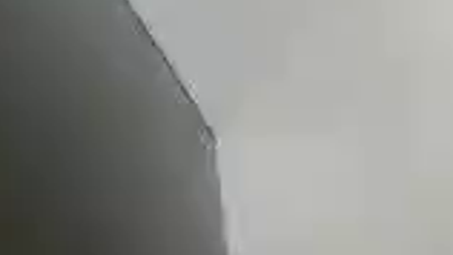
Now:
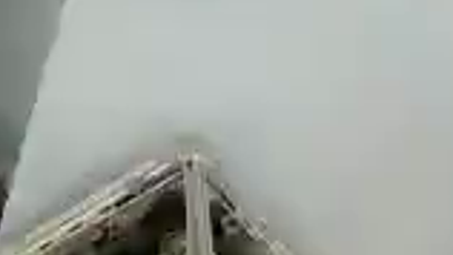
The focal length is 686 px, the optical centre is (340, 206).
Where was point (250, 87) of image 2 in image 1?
[243, 254]
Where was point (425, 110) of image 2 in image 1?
[418, 250]
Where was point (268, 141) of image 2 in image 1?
out of view
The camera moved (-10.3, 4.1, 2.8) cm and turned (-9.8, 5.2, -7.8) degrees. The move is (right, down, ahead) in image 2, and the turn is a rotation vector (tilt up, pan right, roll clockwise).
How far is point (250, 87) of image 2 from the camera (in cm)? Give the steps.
Match in image 1: (243, 254)
Lens distortion: small
Corrected for the turn = (243, 254) rotated by (9.8, -5.2, 7.8) degrees = (180, 118)
Shift in x = 180 − 250 = -70 px
Pixels from centre = 180 − 340 = -160 px
Depth = (focal length × move right − pixels from centre × move ahead) ÷ shift = (686 × (-10.3) − (-160) × 2.8) ÷ (-70) = (-7065.8 − (-448)) ÷ (-70) = -6617.8 ÷ (-70) = 94.5 cm
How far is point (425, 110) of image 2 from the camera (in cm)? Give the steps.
Match in image 1: (418, 250)
Lens distortion: small
Corrected for the turn = (418, 250) rotated by (9.8, -5.2, 7.8) degrees = (357, 139)
Shift in x = 357 − 425 = -68 px
Pixels from centre = 357 − 340 = 17 px
Depth = (focal length × move right − pixels from centre × move ahead) ÷ shift = (686 × (-10.3) − 17 × 2.8) ÷ (-68) = (-7065.8 − 47.6) ÷ (-68) = -7113.4 ÷ (-68) = 104.6 cm
